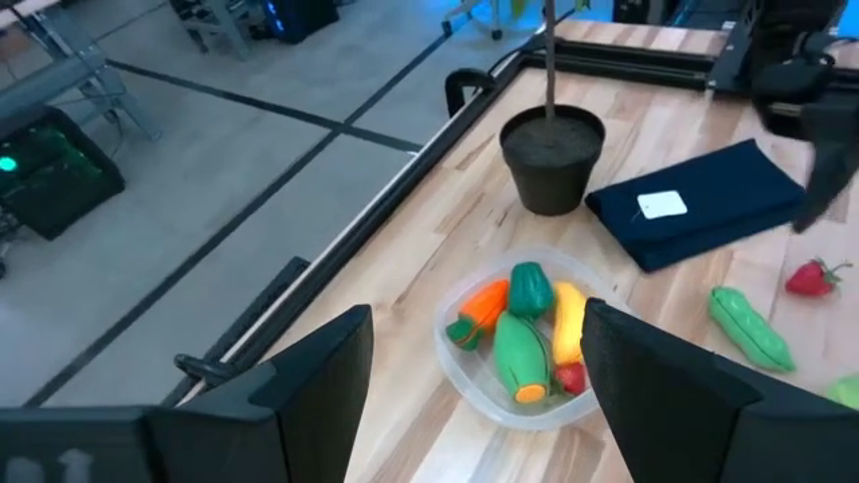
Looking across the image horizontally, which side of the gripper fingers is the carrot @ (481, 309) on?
right
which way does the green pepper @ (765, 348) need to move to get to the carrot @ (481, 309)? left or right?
left
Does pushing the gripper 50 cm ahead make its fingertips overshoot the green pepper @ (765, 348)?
Yes.
